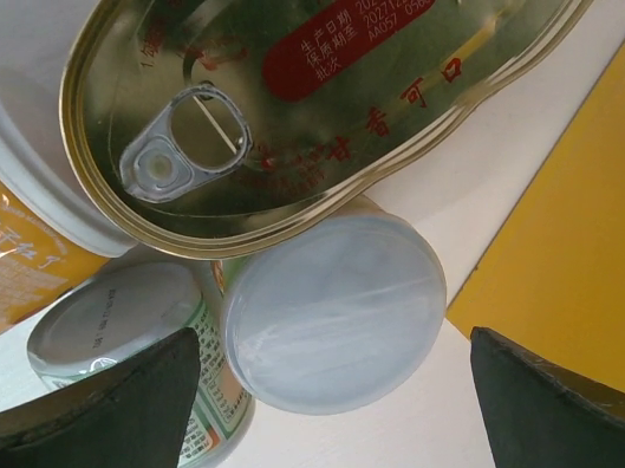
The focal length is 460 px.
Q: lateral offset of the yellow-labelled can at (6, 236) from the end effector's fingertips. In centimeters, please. 9 centimeters to the left
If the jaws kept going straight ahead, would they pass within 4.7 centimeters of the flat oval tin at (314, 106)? No
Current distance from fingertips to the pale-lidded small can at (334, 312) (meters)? 0.01 meters
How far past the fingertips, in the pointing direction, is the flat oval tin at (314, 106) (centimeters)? 3 centimeters
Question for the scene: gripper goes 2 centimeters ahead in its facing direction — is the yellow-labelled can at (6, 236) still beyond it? No
